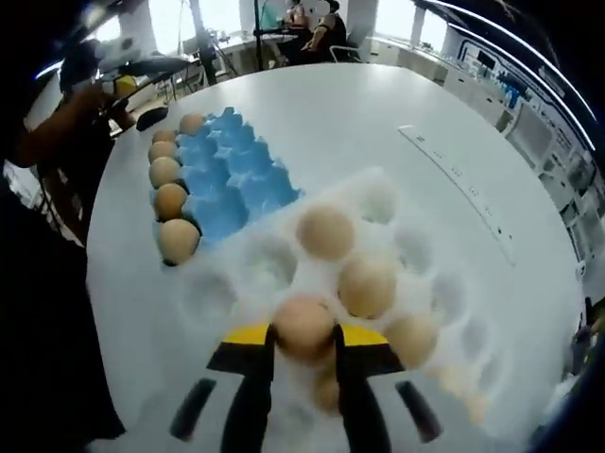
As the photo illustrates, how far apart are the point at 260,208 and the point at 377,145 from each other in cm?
19.9

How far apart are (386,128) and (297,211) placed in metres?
0.247

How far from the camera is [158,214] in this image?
15.3 cm

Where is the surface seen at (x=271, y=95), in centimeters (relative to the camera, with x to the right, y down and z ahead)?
(-7.1, -28.9, 34.2)

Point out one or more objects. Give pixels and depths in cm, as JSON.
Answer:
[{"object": "blue egg tray", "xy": [232, 184], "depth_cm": 17.0}, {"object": "brown egg", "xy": [304, 326], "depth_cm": 10.0}, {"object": "white tray", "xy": [284, 255], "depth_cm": 14.2}, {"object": "round white table", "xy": [378, 123], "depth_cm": 29.1}]

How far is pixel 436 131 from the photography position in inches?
11.80

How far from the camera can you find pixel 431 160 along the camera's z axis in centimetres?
25.0

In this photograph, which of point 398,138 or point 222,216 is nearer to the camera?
point 222,216

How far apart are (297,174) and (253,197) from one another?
0.071 m

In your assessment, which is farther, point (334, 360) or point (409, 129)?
point (409, 129)

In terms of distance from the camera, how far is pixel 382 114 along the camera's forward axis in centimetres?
31.0

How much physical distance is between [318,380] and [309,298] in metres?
0.057

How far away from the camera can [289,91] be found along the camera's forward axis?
35.4cm

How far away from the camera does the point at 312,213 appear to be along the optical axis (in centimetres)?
14.8

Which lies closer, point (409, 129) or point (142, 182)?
point (142, 182)

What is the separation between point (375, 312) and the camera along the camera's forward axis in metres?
0.119

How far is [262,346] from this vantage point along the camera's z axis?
75mm

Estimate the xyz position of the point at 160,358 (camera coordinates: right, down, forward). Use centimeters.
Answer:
(-14.0, 12.2, 12.4)
